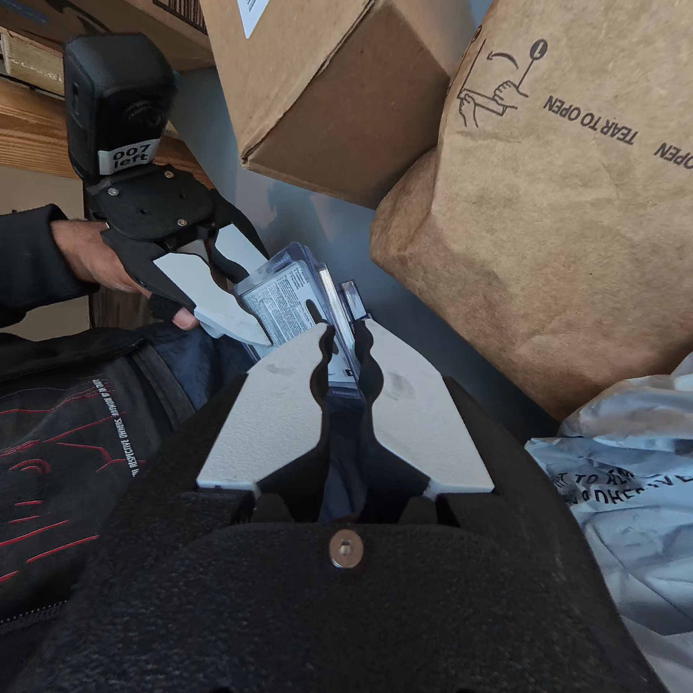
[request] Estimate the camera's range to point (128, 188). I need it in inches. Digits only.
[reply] 7.8
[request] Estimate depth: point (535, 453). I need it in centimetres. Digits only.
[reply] 11.8
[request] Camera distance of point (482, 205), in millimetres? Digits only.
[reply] 106
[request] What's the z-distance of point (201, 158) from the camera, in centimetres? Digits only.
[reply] 41.2
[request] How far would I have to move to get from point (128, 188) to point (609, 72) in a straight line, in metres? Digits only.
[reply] 0.252
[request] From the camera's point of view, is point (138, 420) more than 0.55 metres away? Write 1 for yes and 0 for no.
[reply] 0
